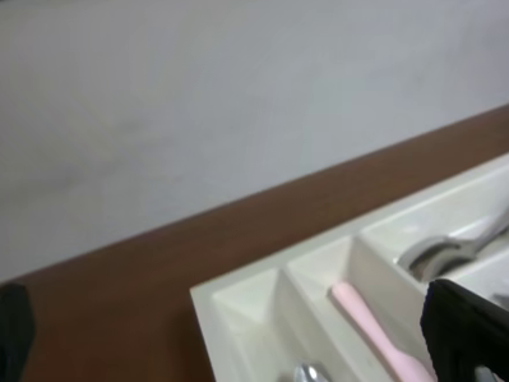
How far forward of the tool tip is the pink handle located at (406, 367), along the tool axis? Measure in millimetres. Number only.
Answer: 142
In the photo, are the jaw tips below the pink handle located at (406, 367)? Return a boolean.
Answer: False
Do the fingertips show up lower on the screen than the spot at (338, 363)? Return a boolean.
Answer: False
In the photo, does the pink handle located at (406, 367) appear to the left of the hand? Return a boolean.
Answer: False
